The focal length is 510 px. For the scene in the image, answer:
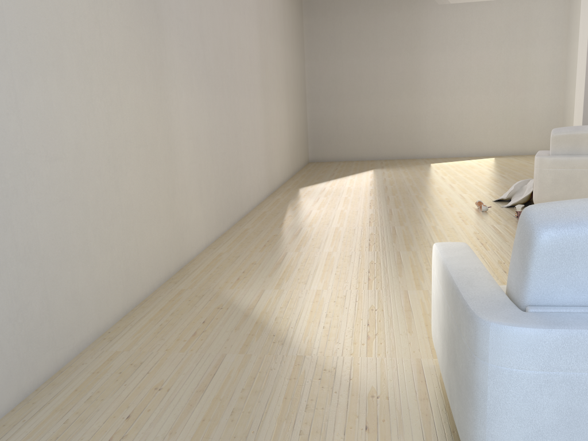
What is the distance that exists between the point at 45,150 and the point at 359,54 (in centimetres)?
969

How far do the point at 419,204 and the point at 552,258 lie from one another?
4.77 meters

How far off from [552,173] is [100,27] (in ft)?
13.7

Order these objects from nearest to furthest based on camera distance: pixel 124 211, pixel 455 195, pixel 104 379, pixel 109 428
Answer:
pixel 109 428
pixel 104 379
pixel 124 211
pixel 455 195

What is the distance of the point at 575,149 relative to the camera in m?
4.88

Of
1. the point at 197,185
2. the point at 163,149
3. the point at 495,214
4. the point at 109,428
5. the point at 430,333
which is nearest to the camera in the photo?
the point at 109,428

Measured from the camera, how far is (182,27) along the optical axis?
13.0 ft

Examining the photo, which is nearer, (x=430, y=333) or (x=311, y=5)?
(x=430, y=333)

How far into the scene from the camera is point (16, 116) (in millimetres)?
2087

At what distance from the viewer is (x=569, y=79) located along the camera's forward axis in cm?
1023

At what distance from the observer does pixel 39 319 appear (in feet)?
7.25

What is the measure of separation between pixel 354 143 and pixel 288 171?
3.16 m

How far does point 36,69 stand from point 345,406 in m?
1.92

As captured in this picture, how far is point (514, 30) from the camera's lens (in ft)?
34.4

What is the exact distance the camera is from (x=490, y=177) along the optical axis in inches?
310

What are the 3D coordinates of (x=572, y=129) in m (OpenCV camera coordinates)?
(2.65, -0.87, 4.85)

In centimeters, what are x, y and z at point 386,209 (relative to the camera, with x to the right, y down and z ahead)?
(104, -12, 571)

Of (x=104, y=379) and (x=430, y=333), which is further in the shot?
(x=430, y=333)

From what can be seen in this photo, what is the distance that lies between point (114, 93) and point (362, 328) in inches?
74.4

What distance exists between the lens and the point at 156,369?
230 cm

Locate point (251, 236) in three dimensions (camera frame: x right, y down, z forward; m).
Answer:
(-0.39, 0.15, 4.74)

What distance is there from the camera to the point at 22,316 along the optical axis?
2097 millimetres

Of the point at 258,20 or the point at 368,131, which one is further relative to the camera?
the point at 368,131
